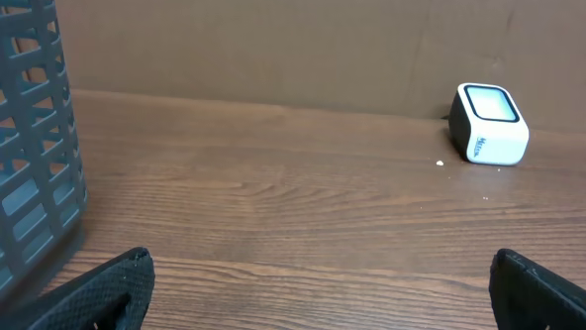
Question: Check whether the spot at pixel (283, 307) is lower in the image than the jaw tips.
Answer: yes

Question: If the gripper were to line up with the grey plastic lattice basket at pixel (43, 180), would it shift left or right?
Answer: left

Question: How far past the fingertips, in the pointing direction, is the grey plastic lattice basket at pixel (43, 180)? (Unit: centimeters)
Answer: 11.9

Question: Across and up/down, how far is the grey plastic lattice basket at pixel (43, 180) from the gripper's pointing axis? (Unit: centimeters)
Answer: 19.1 left, then 4.3 down

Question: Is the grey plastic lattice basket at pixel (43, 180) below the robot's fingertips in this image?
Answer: no

